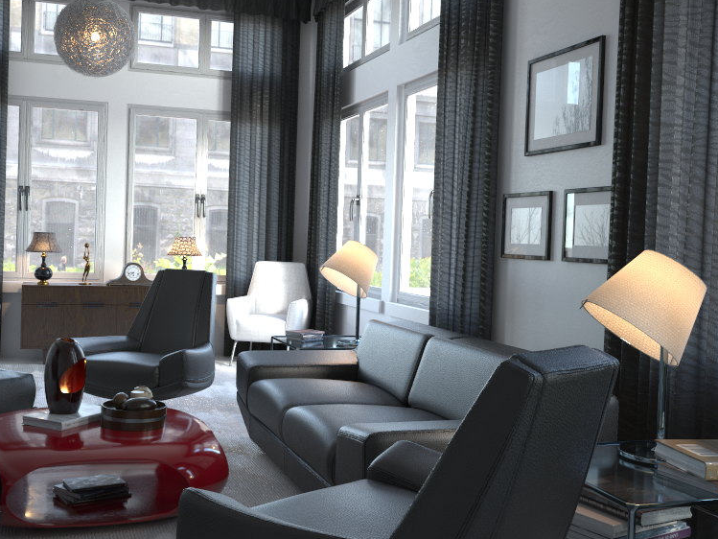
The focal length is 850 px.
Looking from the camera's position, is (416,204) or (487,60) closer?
(487,60)

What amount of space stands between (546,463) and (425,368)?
1934 mm

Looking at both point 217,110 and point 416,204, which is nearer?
point 416,204

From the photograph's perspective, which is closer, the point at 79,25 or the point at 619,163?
the point at 619,163

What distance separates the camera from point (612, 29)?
363 centimetres

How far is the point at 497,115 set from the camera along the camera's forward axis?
14.5ft

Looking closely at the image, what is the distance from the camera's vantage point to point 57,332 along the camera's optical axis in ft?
20.7

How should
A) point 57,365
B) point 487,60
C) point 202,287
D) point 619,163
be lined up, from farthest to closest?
point 202,287 → point 487,60 → point 619,163 → point 57,365

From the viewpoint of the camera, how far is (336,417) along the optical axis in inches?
124

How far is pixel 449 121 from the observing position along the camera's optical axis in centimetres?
477

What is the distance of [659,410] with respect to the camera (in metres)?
2.57

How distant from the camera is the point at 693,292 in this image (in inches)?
97.0

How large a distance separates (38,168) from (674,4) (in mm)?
5145

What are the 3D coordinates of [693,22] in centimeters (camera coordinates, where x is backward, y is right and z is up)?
(-301, 116, 86)

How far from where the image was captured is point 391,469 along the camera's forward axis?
236 cm

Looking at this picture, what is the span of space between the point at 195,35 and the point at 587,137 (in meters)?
4.33

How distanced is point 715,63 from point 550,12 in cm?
126

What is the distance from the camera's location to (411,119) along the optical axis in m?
5.70

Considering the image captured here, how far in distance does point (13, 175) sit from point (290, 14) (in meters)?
2.66

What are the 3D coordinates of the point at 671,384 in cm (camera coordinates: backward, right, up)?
(-306, 110, -40)

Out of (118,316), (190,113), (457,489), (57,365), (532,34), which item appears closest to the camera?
(457,489)

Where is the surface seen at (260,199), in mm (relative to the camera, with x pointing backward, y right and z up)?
(-7204, -843, 593)

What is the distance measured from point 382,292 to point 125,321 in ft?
6.77
